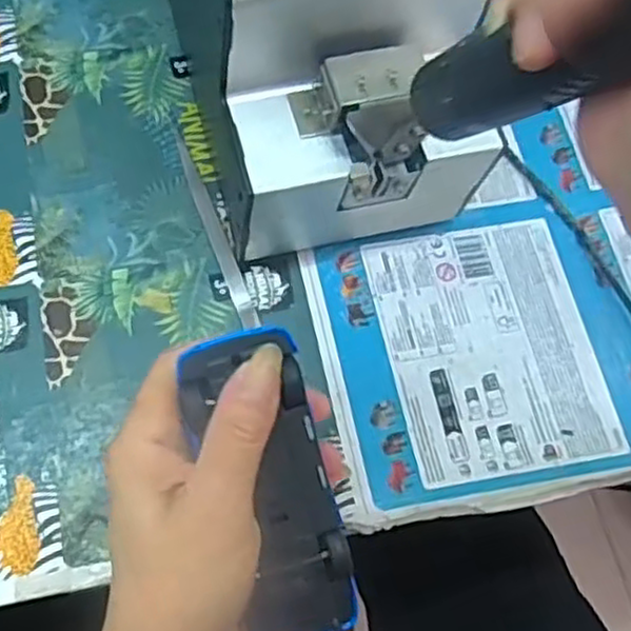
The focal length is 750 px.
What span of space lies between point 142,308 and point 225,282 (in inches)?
1.83

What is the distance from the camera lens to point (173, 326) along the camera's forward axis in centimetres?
38.6

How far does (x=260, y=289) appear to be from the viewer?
0.40m

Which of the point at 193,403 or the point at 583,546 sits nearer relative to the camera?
the point at 193,403

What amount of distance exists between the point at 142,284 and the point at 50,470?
0.11m

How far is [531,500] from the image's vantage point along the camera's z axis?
1.258 feet

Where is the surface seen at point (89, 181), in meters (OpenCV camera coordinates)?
(-0.129, -0.076, 0.407)

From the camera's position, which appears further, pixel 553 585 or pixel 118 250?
pixel 553 585

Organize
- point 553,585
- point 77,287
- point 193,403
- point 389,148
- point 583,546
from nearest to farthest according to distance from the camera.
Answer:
point 193,403, point 389,148, point 77,287, point 553,585, point 583,546

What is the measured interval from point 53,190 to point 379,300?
7.53 inches

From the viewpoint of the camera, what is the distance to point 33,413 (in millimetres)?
361

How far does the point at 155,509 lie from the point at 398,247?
210 millimetres

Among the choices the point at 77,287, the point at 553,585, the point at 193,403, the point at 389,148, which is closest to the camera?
the point at 193,403

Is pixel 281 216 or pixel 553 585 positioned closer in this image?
pixel 281 216

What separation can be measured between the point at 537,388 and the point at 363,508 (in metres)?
0.11

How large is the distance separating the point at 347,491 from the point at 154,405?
0.12m

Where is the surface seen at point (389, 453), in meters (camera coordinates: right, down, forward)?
(0.035, 0.068, 0.385)

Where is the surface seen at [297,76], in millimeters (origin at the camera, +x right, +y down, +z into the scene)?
(-10, -117, 360)

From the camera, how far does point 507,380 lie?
0.41 metres

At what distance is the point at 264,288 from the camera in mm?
402

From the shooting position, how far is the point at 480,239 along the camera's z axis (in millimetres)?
433

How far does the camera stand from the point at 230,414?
29.3 centimetres

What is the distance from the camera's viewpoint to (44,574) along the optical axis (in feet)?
1.11
